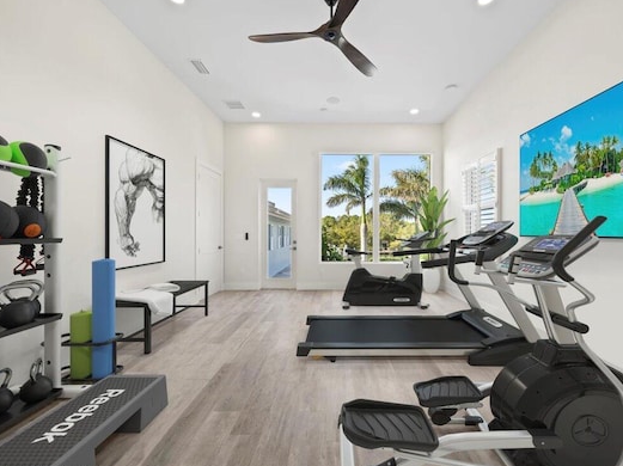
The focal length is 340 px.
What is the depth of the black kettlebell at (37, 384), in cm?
201.0
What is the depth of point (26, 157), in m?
1.941
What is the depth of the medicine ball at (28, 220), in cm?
195.1
